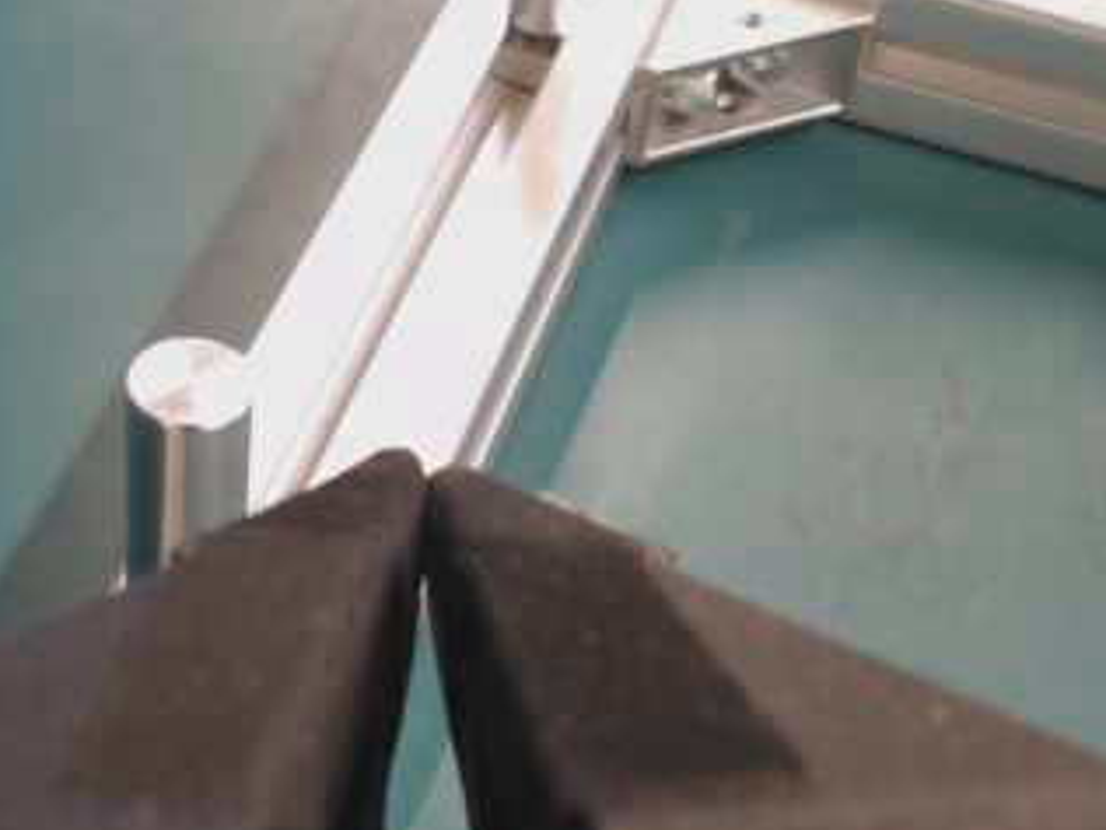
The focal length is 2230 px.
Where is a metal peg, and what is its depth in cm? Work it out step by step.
Pixel: (187, 390)
Edge pixels: (127, 457), (250, 457)
Apparent span = 250 - 127 = 123 px
Physical span ≈ 1.1 cm
Distance from the camera = focal length * physical span / apparent span = 2230 * 1.1 / 123 = 19.9 cm
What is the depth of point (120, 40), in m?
0.381
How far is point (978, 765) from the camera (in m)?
0.085
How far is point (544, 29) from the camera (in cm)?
34.8
